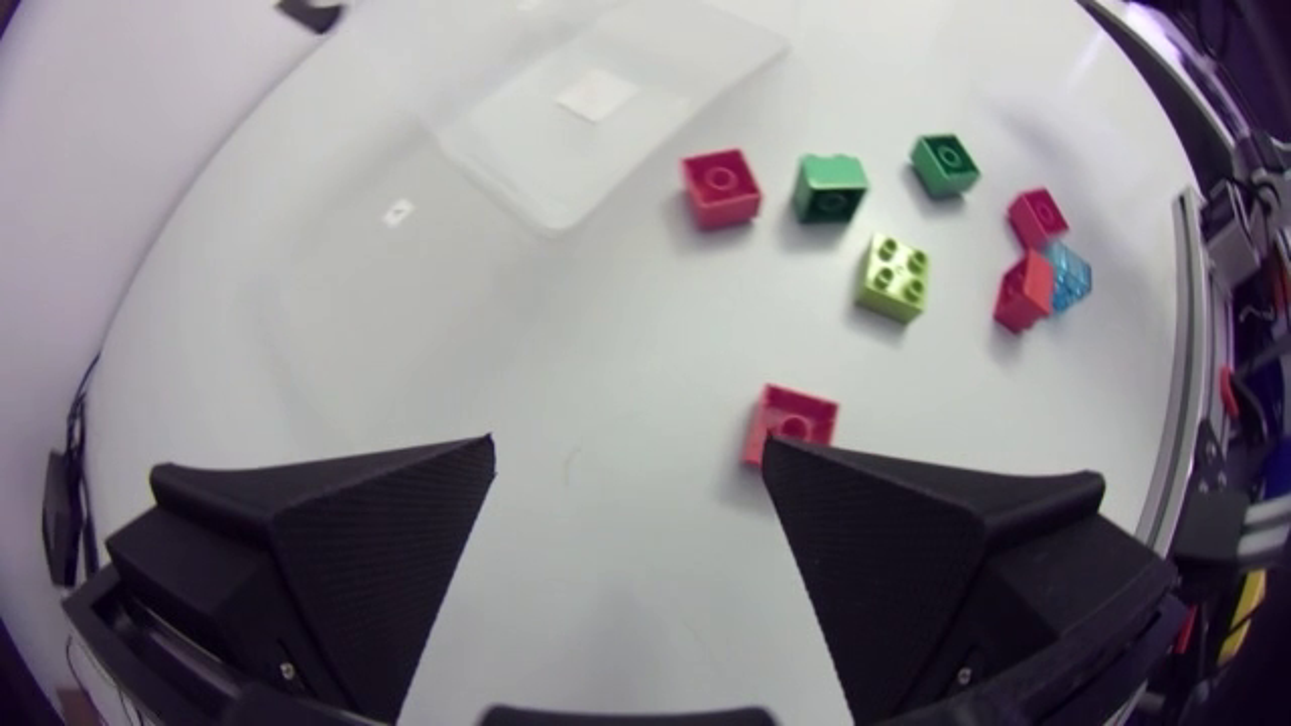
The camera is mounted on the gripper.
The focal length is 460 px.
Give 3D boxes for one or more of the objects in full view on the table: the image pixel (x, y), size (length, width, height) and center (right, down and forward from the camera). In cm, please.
1. lime green toy block: [892, 283]; [3.3, 3.2, 2.3]; [11.6, -3.7, 19.3] cm
2. lime green toy block: [832, 188]; [3.3, 1.9, 3.2]; [9.0, -8.2, 20.3] cm

